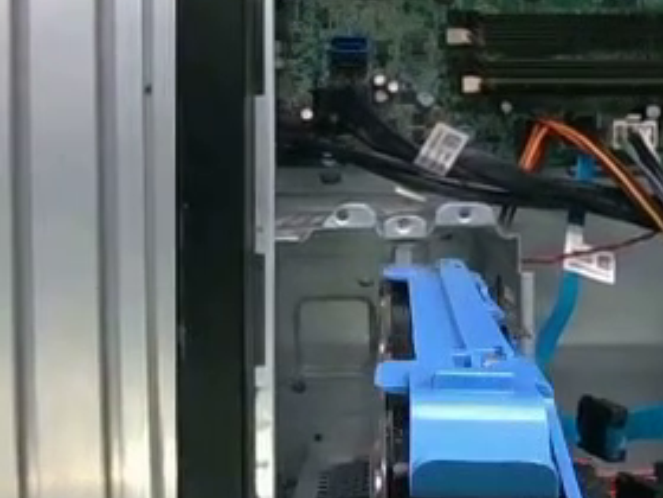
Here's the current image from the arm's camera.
So how far is the spot at pixel x=465, y=41 from the spot at pixel x=188, y=69? In centimeters, please. 17 cm
So how far is the spot at pixel x=192, y=67 from the spot at pixel x=612, y=328? In centimeters, please. 26 cm
So how far is the spot at pixel x=517, y=399 from the spot at pixel x=436, y=333? In centimeters, please. 4 cm
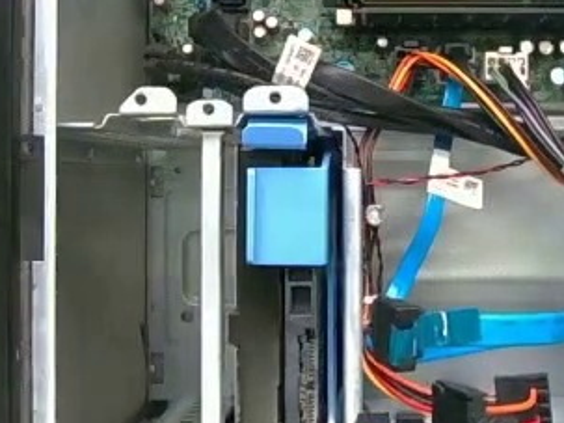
So how far is the spot at pixel x=108, y=259 from the spot at pixel x=164, y=313? In centimeters, please. 6 cm
So how far is the spot at pixel x=432, y=196 from the spot at pixel x=535, y=177? In centimeters, please. 9 cm
So how far is the spot at pixel x=468, y=284 from the spot at pixel x=241, y=8? In centimeters, please. 17 cm
